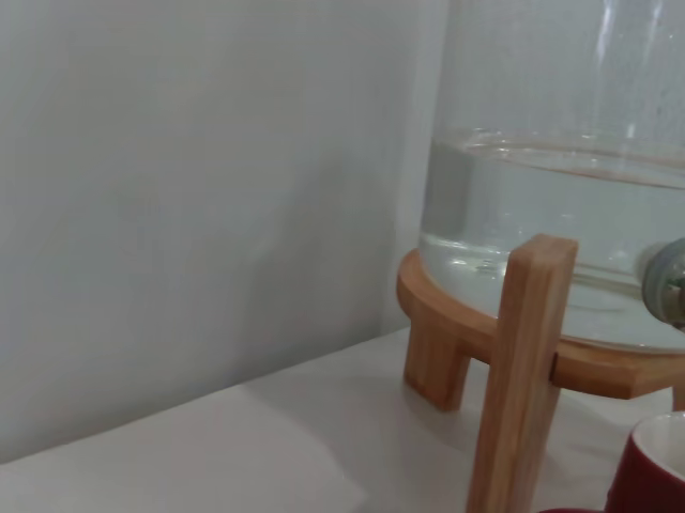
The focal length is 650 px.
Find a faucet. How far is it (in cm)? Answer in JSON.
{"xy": [668, 281], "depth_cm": 21.6}
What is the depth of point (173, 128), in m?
0.32
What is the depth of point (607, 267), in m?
0.23
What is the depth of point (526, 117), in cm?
24.0
